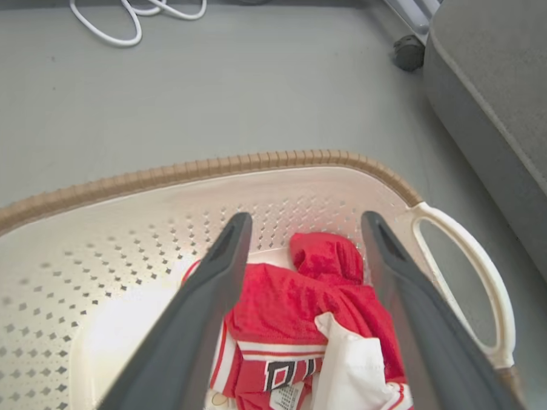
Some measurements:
[request] Range to the point at <303, 366>?
[reply] around 229mm
[request] Along the viewing direction, how far away is the point at <254, 372>?
[reply] around 236mm
[request] What's the depth of the point at <498, 122> in this frame?
[reply] around 310mm
[request] Give the 3D distance separating the point at <254, 372> and the point at <328, 363>.
[reply] around 65mm
[request] Let me know the depth of the point at <493, 119>.
[reply] around 313mm
[request] What distance is the point at <328, 363> from the camera at?
[reply] around 205mm
[request] Can you tell how far the point at <245, 231> is from the camera?
[reply] around 100mm
[request] How far away from the viewer does the point at <453, 98> sit?
[reply] around 364mm
